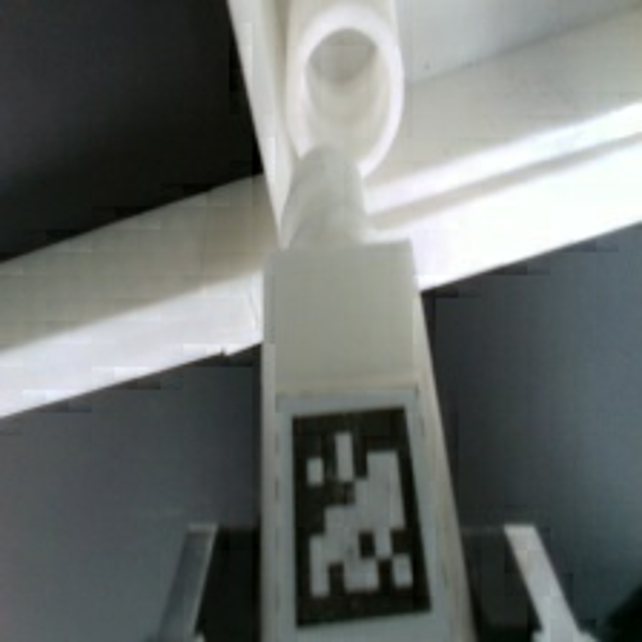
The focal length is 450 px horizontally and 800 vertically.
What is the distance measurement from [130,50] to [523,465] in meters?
0.243

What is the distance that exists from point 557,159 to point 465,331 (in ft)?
0.272

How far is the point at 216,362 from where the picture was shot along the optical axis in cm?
22.4

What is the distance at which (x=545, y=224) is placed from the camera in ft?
0.489

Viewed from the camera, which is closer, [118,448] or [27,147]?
[27,147]

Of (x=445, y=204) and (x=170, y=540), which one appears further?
(x=170, y=540)

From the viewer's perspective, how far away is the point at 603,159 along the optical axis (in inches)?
5.53

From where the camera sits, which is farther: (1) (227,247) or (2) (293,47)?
(1) (227,247)

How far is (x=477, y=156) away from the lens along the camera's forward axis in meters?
0.141

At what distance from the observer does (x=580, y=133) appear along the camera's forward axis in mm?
138

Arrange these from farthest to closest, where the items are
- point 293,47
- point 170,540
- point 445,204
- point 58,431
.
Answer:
point 170,540, point 58,431, point 445,204, point 293,47

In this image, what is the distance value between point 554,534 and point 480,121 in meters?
0.236

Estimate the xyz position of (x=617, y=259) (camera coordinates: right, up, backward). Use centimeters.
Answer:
(13.0, 1.4, -20.2)

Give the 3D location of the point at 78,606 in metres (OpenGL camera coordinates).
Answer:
(-0.186, -0.123, -0.342)

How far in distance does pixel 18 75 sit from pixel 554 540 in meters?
0.340

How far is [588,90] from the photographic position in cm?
14.0

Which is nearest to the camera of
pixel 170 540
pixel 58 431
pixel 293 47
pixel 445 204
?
pixel 293 47

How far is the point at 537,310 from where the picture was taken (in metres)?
0.214

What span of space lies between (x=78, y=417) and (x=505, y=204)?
21.5 centimetres

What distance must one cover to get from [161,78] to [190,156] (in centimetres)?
1.9

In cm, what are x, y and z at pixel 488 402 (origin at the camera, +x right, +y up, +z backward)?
(8.8, -2.6, -24.5)

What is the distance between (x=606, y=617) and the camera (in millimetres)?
391

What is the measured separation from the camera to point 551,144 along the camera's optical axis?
13.9 cm
